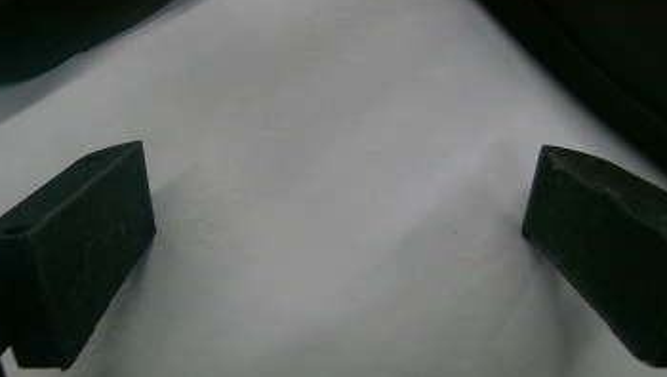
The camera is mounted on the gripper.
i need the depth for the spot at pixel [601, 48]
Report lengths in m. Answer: 0.120 meters.
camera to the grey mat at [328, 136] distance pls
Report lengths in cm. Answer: 11.0 centimeters.
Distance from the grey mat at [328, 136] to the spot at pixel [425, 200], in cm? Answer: 3.0 centimeters.
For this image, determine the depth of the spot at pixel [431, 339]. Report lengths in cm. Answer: 9.3 centimeters.
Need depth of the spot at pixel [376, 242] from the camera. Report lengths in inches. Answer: 3.9 inches.
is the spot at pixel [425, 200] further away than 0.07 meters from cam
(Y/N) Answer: Y.
